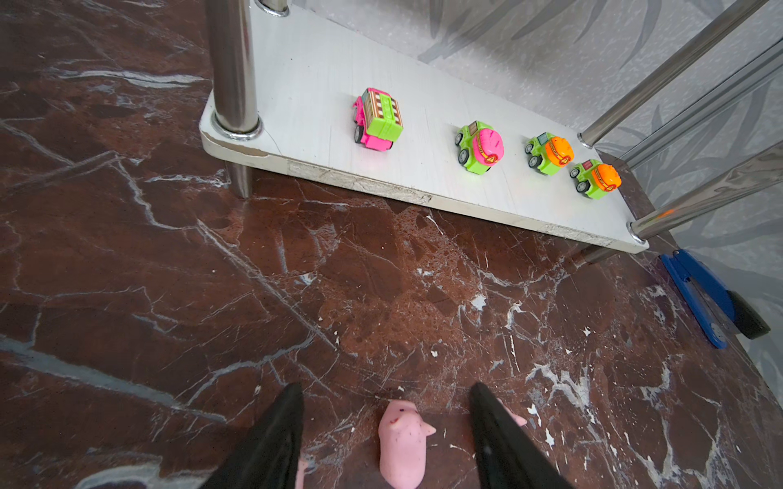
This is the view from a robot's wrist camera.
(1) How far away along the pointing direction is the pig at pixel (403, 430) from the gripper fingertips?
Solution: 1.8 inches.
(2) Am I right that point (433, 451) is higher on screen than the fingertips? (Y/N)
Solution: N.
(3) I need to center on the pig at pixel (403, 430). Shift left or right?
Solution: Right.
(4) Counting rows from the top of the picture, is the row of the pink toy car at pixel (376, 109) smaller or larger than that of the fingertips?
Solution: Smaller.
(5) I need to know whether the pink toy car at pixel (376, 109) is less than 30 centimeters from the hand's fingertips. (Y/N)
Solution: Y.
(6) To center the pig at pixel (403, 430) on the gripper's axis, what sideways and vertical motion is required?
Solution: Right 0.4 inches; down 3.6 inches.
